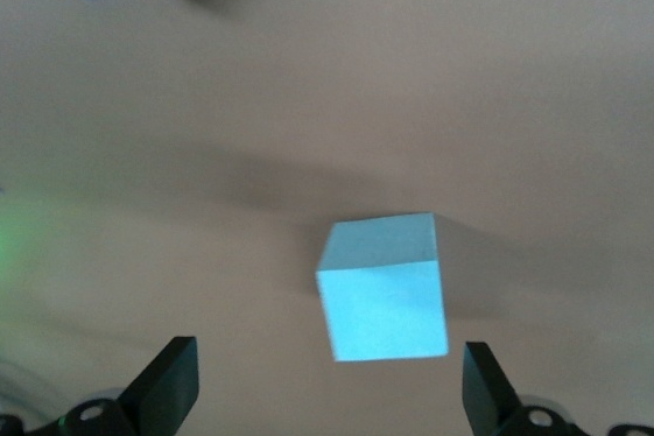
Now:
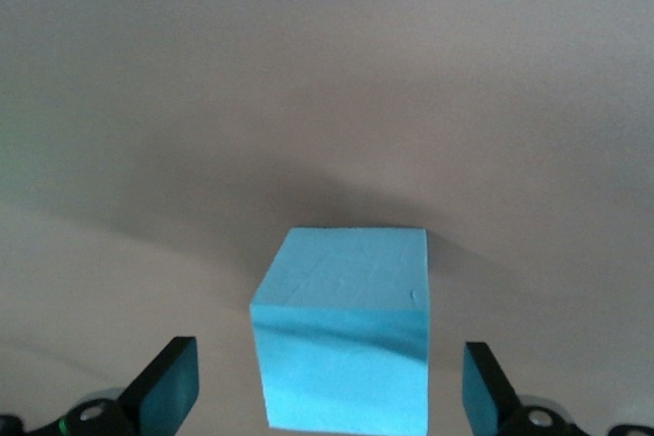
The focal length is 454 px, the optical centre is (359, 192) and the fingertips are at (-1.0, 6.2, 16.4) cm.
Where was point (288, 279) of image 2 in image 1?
[340, 254]
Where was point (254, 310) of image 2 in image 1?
[320, 275]
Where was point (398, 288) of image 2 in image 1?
[415, 252]
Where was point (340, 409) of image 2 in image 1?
[387, 341]
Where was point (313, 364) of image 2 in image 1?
[364, 310]
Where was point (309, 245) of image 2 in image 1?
[350, 232]
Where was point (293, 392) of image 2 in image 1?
[352, 331]
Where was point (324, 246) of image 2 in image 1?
[361, 231]
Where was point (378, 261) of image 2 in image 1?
[400, 237]
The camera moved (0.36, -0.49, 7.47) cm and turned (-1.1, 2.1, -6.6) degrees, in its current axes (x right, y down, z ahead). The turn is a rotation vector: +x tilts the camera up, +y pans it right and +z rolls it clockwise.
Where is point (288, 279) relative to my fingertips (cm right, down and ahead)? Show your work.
In image 1: (340, 254)
Lens distortion: small
Corrected for the turn = (340, 254) rotated by (1.1, -2.1, 6.6) degrees = (317, 242)
Parallax in y = 242 - 279 = -37 px
Pixels from centre = 242 - 192 = 50 px
Depth = (focal length · move down - pixels from centre · move ahead) / parallax = (454 · (-0.49) - 50 · 7.47) / (-37) = (-222.46 - 373.5) / (-37) = -595.96 / (-37) = 16.1 cm
Right of the camera = (x - centre x) · depth / focal length = (288 - 359) · 16.1 / 454 = -2.5 cm
Down from the camera = (y - centre y) · depth / focal length = (279 - 192) · 16.1 / 454 = 3.1 cm
From the fingertips = (right, down, depth) - fingertips = (-2.5, 3.1, 16.1) - (-1.0, 6.2, 16.4) = (-1.5, -3.1, -0.3) cm
Between the fingers? no
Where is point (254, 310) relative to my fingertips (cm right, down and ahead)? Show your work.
In image 1: (320, 275)
Lens distortion: small
Corrected for the turn = (320, 275) rotated by (1.1, -2.1, 6.6) degrees = (295, 260)
Parallax in y = 260 - 310 = -50 px
Pixels from centre = 260 - 192 = 68 px
Depth = (focal length · move down - pixels from centre · move ahead) / parallax = (454 · (-0.49) - 68 · 7.47) / (-50) = (-222.46 - 507.96) / (-50) = -730.42 / (-50) = 14.6 cm
Right of the camera = (x - centre x) · depth / focal length = (254 - 359) · 14.6 / 454 = -3.4 cm
Down from the camera = (y - centre y) · depth / focal length = (310 - 192) · 14.6 / 454 = 3.8 cm
From the fingertips = (right, down, depth) - fingertips = (-3.4, 3.8, 14.6) - (-1.0, 6.2, 16.4) = (-2.4, -2.4, -1.8) cm
Between the fingers? no
